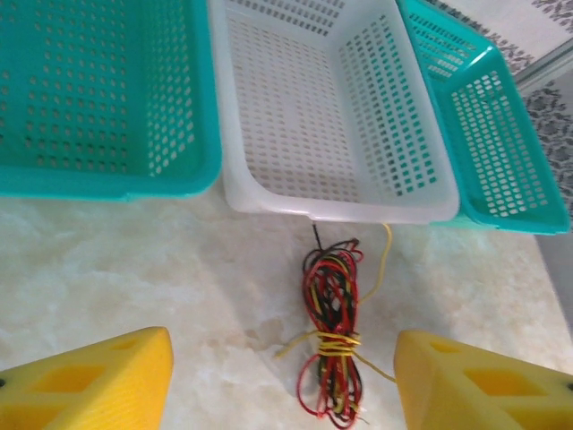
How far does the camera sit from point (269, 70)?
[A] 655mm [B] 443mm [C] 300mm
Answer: B
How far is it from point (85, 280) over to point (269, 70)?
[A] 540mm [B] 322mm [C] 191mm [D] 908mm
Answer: B
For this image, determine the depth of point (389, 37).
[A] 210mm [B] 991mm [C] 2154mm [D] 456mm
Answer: D
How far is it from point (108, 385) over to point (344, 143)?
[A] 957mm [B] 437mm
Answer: B
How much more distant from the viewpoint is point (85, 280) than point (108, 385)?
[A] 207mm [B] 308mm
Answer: A
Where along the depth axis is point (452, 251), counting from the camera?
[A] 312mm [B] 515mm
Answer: B
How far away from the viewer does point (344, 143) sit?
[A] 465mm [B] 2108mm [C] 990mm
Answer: A
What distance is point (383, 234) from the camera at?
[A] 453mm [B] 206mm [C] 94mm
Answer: A
